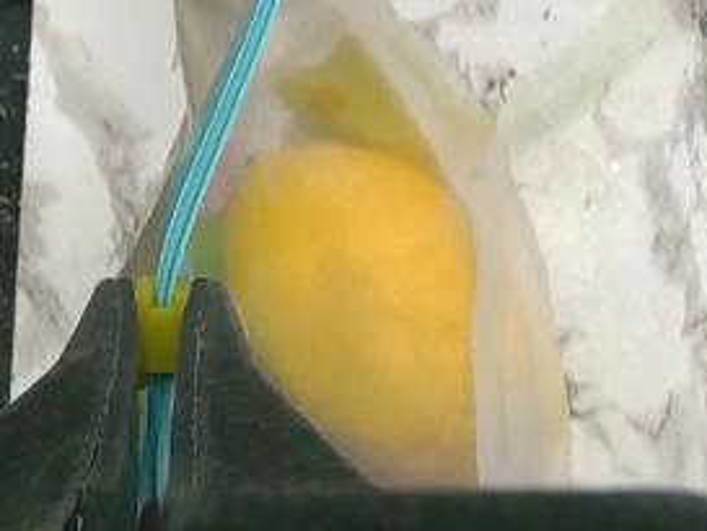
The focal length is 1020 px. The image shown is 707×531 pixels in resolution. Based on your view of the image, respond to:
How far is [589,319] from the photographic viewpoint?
0.409 metres

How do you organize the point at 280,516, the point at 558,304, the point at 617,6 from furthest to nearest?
1. the point at 617,6
2. the point at 558,304
3. the point at 280,516

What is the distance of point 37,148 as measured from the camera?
0.448 metres

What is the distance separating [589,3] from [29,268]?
27.0cm

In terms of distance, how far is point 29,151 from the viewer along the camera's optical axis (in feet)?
1.469

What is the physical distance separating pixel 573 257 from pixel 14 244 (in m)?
0.239

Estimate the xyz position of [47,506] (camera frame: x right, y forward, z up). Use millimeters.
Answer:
(-21, 71, -17)

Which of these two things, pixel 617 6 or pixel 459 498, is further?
pixel 617 6

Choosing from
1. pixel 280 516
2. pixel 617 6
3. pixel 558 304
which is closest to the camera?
pixel 280 516

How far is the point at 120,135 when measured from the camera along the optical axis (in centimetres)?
44.8

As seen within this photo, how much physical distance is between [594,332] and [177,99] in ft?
0.664

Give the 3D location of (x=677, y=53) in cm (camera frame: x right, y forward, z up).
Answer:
(13.5, 44.3, 9.0)

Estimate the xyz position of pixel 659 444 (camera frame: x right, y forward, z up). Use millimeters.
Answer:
(109, 394, -64)

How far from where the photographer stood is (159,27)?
0.466m

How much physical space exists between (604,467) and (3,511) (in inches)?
13.61

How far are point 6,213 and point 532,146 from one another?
0.766 ft

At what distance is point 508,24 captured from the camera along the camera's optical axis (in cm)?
45.3

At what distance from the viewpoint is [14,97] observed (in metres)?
0.470

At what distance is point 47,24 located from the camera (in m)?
0.469

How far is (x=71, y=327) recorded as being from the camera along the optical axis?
16.54 inches

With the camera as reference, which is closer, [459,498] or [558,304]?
[459,498]

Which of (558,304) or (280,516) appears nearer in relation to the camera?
(280,516)

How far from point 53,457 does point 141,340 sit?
0.119 feet
